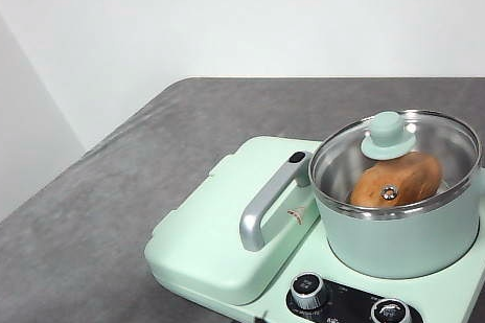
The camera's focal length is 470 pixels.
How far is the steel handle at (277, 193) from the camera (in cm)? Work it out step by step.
Real span ≈ 12.9 cm
Endpoints: (242, 243), (308, 152)
Apparent span = √((308 − 242)² + (243 − 152)²) = 112 px
Depth = focal length × real span ÷ apparent span = 470 × 12.9 ÷ 112 = 54.1 cm
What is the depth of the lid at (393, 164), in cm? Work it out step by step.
Real span ≈ 15.1 cm
Endpoints: (311, 169), (479, 160)
Apparent span = √((479 − 311)² + (169 − 160)²) = 168 px
Depth = focal length × real span ÷ apparent span = 470 × 15.1 ÷ 168 = 42.2 cm
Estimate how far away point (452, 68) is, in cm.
78.1
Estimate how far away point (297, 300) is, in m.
0.458
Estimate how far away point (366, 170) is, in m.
0.461
